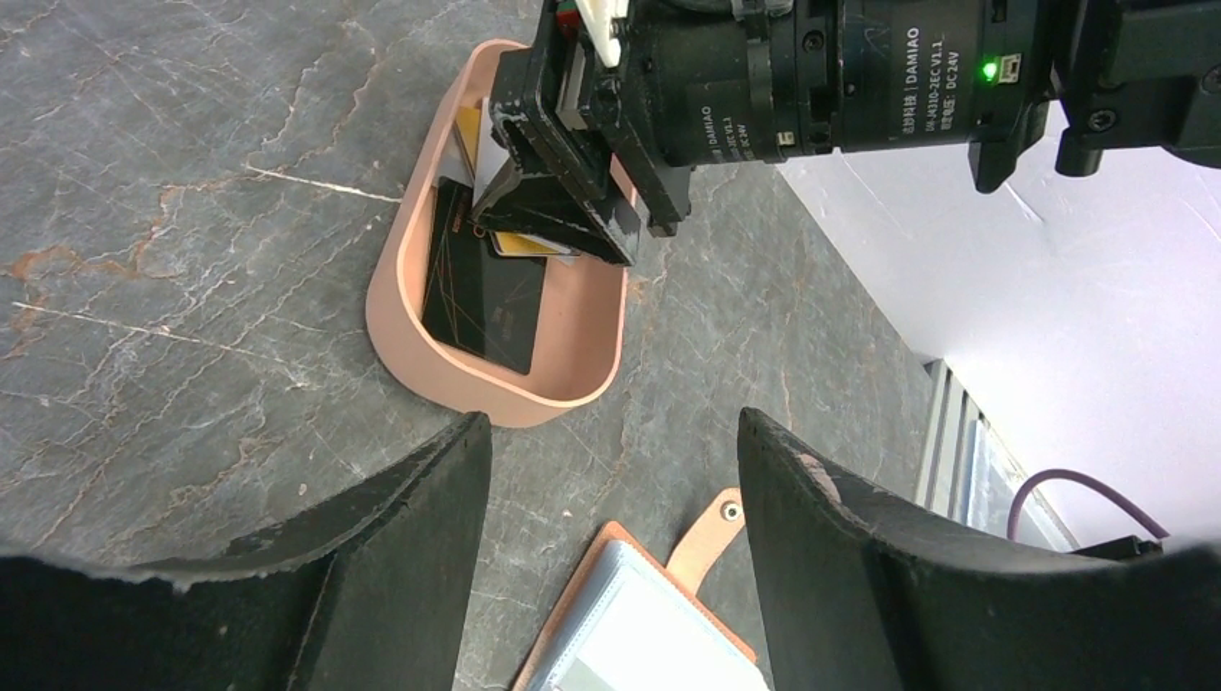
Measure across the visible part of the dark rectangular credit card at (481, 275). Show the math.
True span ~ 5.6 cm
Edge pixels: (428, 268), (542, 284)
Span in the image = sqrt((542 - 428)**2 + (284 - 268)**2) = 115 px
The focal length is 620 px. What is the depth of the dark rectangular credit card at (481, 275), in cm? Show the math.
Depth = focal length * true span / span in the image = 620 * 5.6 / 115 = 30.2 cm
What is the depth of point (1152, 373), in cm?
54.2
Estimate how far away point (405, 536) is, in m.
0.089
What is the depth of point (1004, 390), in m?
0.615
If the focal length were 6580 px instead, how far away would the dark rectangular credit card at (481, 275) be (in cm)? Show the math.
Depth = focal length * true span / span in the image = 6580 * 5.6 / 115 = 320.4 cm
